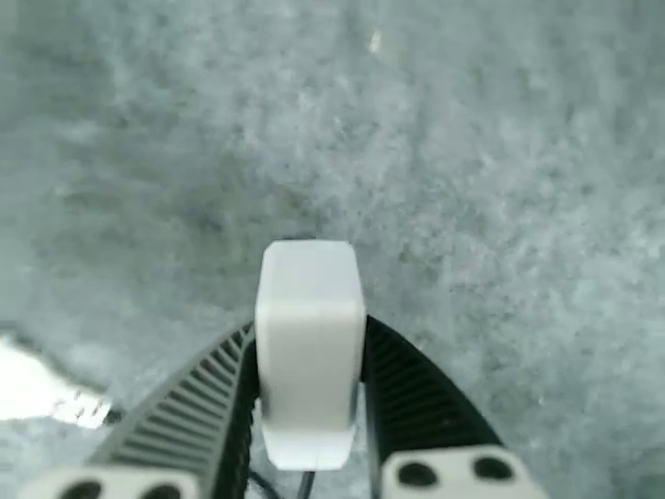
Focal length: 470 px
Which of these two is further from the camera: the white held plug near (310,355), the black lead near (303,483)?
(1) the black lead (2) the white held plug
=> 1
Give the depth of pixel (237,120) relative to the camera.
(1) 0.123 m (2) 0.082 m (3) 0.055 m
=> 1
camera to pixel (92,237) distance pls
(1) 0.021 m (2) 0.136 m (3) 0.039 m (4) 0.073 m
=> 2
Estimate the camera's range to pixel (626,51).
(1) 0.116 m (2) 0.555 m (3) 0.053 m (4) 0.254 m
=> 1
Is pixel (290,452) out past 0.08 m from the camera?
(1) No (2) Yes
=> 2
